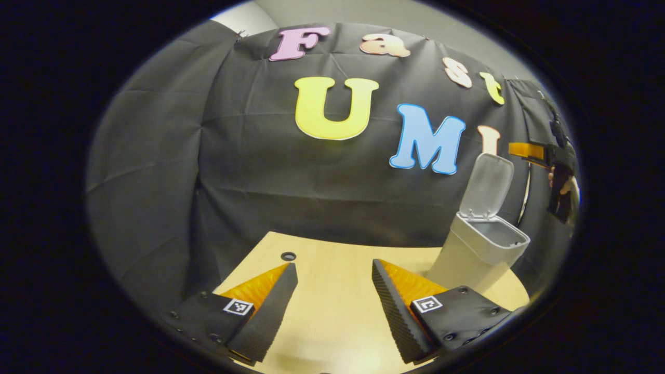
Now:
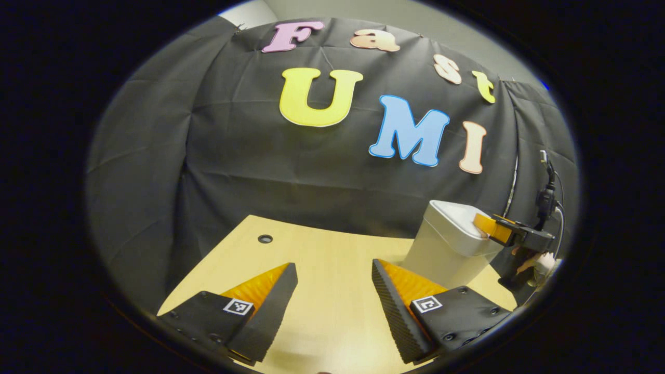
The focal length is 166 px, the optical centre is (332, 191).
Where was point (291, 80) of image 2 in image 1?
[305, 91]
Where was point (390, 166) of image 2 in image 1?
[411, 177]
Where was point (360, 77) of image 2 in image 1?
[376, 85]
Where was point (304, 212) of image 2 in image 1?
[326, 227]
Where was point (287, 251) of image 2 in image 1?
[311, 267]
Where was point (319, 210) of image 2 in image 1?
[341, 225]
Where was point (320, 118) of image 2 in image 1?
[339, 131]
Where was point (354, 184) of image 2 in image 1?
[376, 196]
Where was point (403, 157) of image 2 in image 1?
[423, 166]
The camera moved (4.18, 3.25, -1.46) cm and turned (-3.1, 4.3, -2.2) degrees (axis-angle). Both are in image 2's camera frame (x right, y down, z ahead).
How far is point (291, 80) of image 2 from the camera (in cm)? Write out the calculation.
Same point in image 1: (305, 91)
Lens distortion: too large to triangulate
Depth ≈ 59.5 cm
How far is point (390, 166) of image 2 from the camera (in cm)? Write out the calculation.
Same point in image 1: (411, 177)
Lens distortion: too large to triangulate
Depth ≈ 72.4 cm
